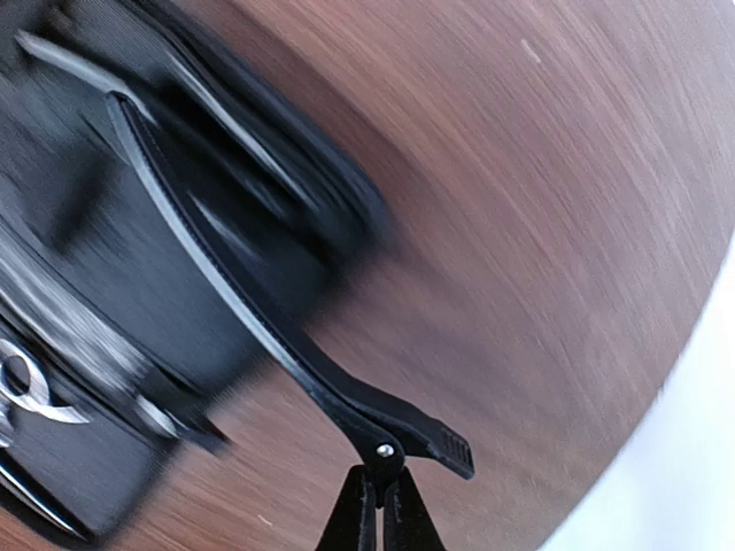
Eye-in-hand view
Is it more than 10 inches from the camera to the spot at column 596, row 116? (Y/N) N.
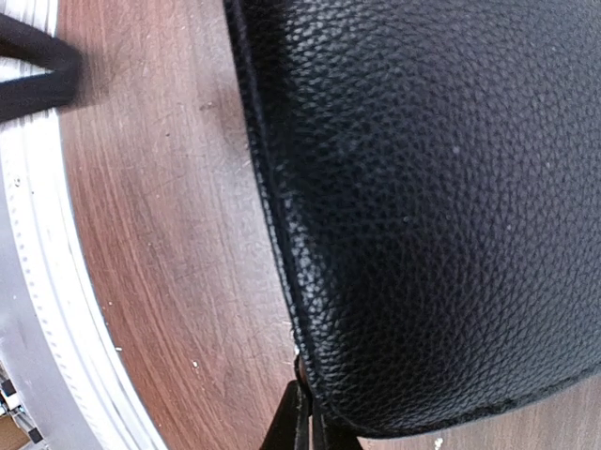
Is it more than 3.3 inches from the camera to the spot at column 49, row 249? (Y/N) Y.
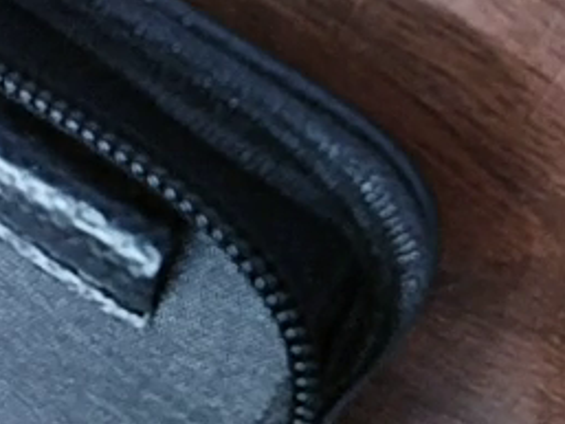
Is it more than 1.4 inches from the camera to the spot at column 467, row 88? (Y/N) Y.
